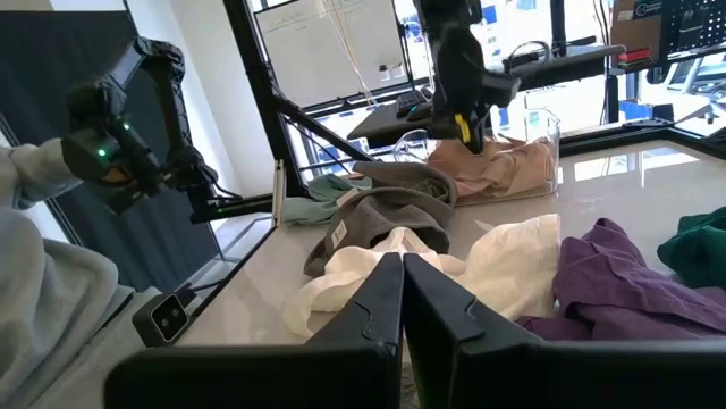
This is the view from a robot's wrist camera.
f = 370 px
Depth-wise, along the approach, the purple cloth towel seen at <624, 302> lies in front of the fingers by 4.1 in.
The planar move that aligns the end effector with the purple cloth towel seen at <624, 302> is 6.1 in right and 3.4 in down.
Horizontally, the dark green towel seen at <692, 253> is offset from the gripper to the right.
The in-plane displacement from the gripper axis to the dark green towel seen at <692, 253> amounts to 10.0 in right and 3.4 in down.
